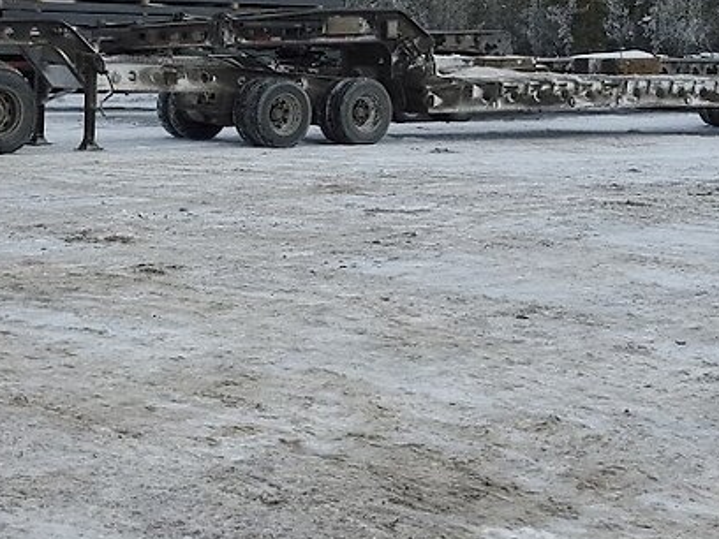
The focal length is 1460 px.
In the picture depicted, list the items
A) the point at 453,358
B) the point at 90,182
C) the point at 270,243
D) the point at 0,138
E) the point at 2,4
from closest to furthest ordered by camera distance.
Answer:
1. the point at 453,358
2. the point at 270,243
3. the point at 90,182
4. the point at 0,138
5. the point at 2,4

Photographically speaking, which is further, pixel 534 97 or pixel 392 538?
pixel 534 97

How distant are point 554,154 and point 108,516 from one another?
44.2 ft

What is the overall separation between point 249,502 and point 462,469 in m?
0.76

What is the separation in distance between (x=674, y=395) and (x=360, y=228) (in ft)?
15.0

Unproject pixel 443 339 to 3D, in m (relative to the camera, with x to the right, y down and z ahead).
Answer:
(0.36, 0.30, 6.55)

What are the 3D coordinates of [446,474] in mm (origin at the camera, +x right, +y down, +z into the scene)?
(261, 627, 4650)

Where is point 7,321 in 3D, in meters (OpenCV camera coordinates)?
(-1.62, 0.24, 6.64)

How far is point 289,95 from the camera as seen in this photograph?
17.7 m

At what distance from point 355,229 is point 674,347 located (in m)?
3.75

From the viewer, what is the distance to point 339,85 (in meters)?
18.2

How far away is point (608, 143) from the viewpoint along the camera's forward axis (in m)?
19.2

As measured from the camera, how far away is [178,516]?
4144 mm

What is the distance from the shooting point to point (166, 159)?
1547cm

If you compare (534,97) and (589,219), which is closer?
(589,219)

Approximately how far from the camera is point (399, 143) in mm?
18794

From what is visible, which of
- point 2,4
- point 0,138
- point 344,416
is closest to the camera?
point 344,416

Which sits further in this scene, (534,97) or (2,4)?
(2,4)

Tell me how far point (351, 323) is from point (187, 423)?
6.12 feet

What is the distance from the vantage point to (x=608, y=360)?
247 inches

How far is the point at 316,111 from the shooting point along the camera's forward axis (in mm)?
18657

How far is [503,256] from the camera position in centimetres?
897

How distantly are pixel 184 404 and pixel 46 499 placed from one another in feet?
3.75
